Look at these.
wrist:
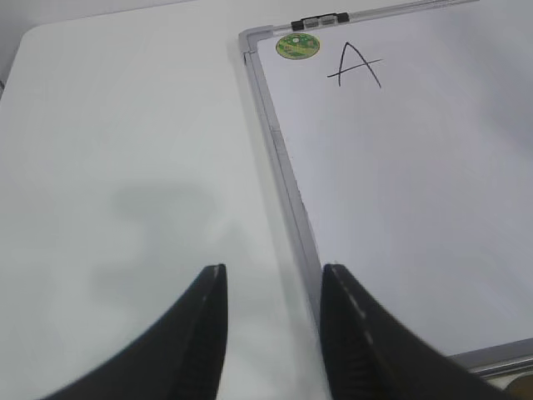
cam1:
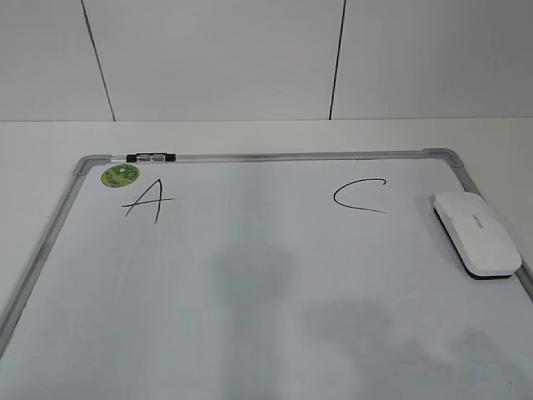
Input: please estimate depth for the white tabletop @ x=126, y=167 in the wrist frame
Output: Looks like 335 millimeters.
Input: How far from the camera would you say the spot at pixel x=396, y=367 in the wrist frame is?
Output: Depth: 70 millimeters.
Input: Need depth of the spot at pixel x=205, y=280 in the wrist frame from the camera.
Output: It's 103 millimeters away.
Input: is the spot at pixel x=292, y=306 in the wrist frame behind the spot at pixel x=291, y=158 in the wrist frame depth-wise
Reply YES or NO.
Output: NO
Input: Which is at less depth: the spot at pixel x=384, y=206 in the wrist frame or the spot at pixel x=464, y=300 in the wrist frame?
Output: I'd say the spot at pixel x=464, y=300 in the wrist frame.
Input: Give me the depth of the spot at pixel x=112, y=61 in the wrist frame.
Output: That's 416 millimeters.
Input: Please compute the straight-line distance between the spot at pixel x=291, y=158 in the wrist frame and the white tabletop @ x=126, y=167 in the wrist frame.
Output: roughly 135 millimeters
